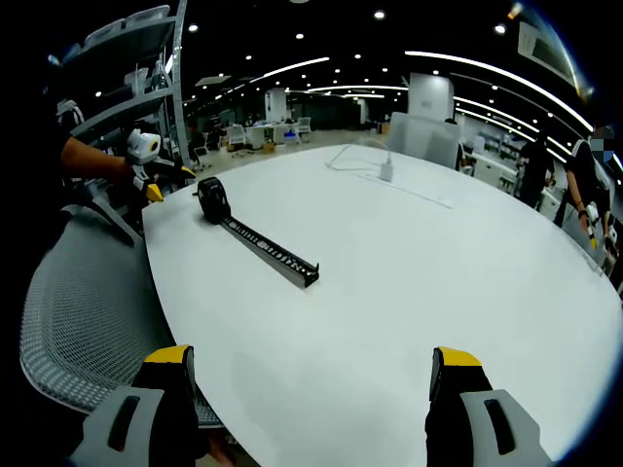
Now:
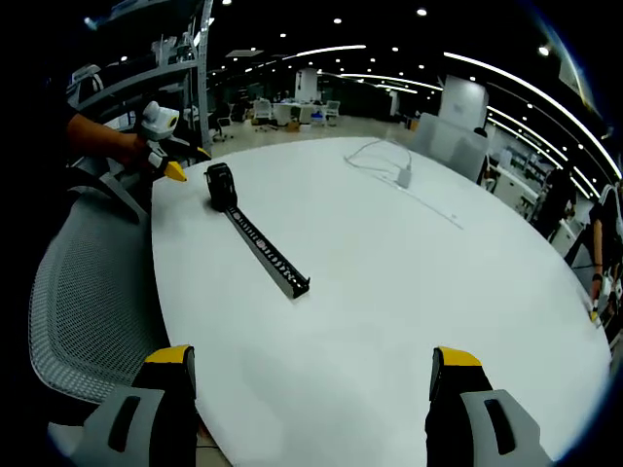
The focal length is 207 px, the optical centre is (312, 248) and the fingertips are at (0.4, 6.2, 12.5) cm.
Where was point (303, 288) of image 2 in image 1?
[313, 276]
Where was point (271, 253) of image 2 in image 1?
[274, 250]
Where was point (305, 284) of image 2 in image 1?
[314, 272]
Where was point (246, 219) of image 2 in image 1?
[243, 225]
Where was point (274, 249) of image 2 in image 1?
[277, 246]
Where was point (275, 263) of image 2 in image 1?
[281, 258]
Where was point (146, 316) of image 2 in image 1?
[150, 324]
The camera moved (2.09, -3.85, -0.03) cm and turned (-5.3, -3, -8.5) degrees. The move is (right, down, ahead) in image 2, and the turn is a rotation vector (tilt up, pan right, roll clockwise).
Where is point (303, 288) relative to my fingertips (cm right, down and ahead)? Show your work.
Match in image 1: (313, 276)
Lens distortion: small
Corrected for the turn = (313, 276) rotated by (5.3, 3, 8.5) degrees = (321, 257)
Parallax in y = 257 - 288 = -31 px
Pixels from centre = 257 - 248 = 9 px
Depth = (focal length · move down - pixels from centre · move ahead) / parallax = (207 · (-3.85) - 9 · (-0.03)) / (-31) = (-796.95 - (-0.27)) / (-31) = -796.68 / (-31) = 25.7 cm
Right of the camera ≈ -1.2 cm
Down from the camera ≈ 5.1 cm
From the fingertips = (right, down, depth) - fingertips = (-1.2, 5.1, 25.7) - (0.4, 6.2, 12.5) = (-1.6, -1.1, 13.2) cm
Would the fingertips close on that exact spot? no
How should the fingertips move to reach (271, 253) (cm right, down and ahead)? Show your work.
Match in image 1: (274, 250)
Lens distortion: small
Corrected for the turn = (274, 250) rotated by (5.3, 3, 8.5) degrees = (286, 226)
Parallax in y = 226 - 253 = -27 px
Pixels from centre = 226 - 248 = -22 px
Depth = (focal length · move down - pixels from centre · move ahead) / parallax = (207 · (-3.85) - (-22) · (-0.03)) / (-27) = (-796.95 - 0.66) / (-27) = -797.61 / (-27) = 29.5 cm
Right of the camera ≈ -6.1 cm
Down from the camera ≈ 0.7 cm
From the fingertips = (right, down, depth) - fingertips = (-6.1, 0.7, 29.5) - (0.4, 6.2, 12.5) = (-6.5, -5.5, 17.0) cm
Would the fingertips close on that exact spot? no
